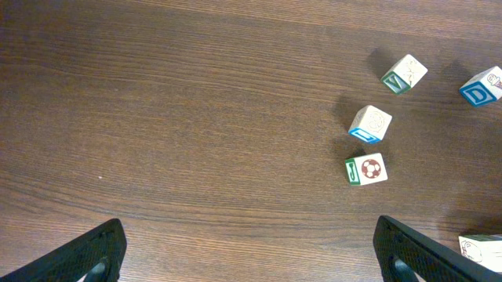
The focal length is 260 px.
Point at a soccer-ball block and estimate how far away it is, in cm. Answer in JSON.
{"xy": [366, 171], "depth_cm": 27.2}
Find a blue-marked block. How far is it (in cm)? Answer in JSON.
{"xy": [474, 92], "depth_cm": 30.6}
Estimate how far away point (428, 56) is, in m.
0.331
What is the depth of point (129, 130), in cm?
30.7
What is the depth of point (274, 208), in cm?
29.4
